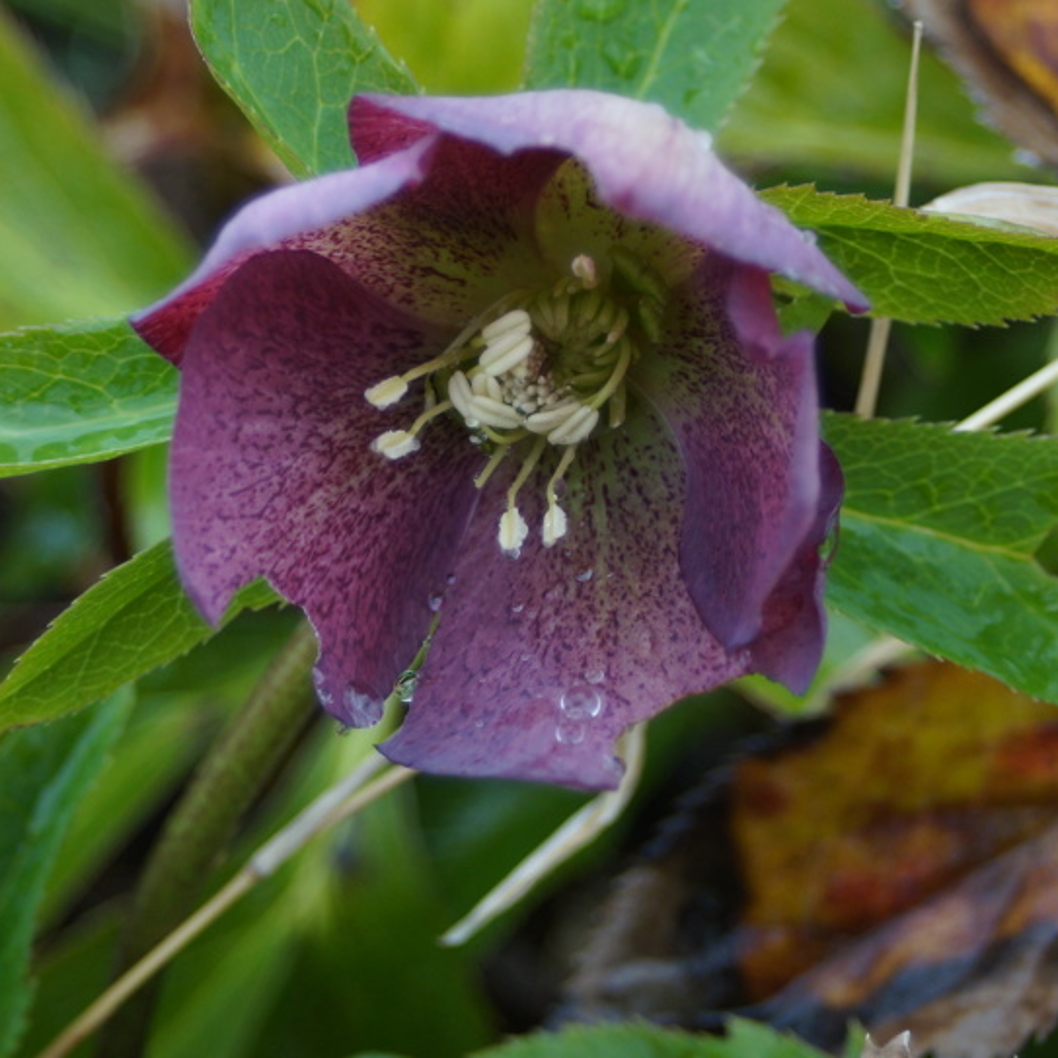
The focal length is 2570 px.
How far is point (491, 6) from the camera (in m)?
0.316
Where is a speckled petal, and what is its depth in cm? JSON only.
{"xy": [632, 170], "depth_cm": 19.0}
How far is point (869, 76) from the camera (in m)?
0.306
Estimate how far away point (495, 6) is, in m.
0.315
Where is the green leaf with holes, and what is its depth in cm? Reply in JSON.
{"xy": [996, 581], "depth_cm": 21.7}
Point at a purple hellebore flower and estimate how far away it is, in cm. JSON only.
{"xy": [511, 427], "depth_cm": 22.6}
